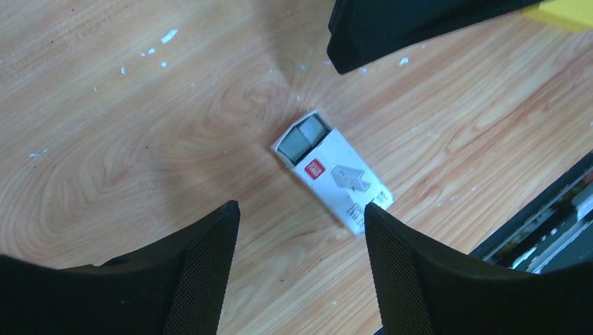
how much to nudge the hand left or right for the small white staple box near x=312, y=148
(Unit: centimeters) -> 0.6 centimeters to the right
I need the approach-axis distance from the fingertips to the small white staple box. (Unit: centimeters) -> 2.8 centimeters
